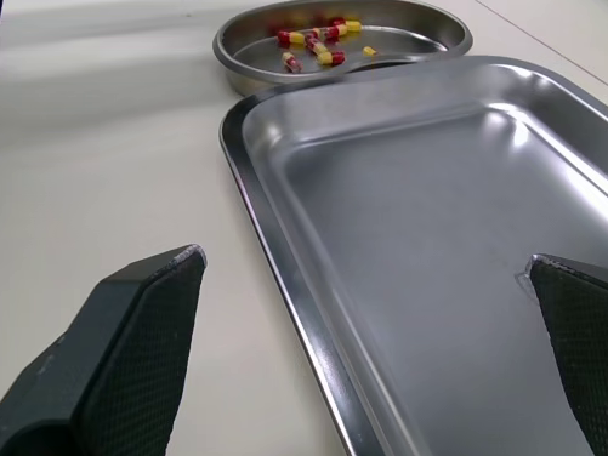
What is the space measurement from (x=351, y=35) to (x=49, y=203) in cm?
24.7

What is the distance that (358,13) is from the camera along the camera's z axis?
1.218 feet

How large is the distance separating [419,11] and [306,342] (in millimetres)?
306

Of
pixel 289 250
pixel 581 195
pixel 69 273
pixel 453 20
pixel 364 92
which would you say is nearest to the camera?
pixel 289 250

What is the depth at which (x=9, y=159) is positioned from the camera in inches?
10.29

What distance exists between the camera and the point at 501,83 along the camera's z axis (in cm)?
28.8

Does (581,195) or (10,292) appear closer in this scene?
(10,292)

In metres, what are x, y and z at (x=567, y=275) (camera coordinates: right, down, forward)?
(0.050, 0.009, 0.086)

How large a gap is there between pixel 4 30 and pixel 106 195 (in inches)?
9.13

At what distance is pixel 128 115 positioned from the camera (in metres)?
0.290

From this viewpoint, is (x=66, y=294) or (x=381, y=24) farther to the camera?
(x=381, y=24)

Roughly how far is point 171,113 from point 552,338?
255 mm

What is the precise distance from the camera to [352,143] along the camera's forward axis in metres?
0.267

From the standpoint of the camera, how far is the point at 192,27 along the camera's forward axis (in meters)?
0.379

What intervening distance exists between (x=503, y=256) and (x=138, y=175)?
0.184m

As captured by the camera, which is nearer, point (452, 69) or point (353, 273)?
point (353, 273)

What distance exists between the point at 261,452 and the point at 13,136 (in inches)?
9.15

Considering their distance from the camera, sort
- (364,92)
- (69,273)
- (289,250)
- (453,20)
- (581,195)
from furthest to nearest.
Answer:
(453,20), (364,92), (581,195), (69,273), (289,250)

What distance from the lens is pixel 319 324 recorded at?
15.6 cm

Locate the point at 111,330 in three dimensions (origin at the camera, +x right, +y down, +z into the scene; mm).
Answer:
(-26, 14, 66)

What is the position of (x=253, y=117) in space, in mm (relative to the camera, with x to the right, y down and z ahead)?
(-26, -57, 247)

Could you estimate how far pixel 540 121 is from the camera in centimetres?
27.9

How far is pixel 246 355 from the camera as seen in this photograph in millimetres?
174
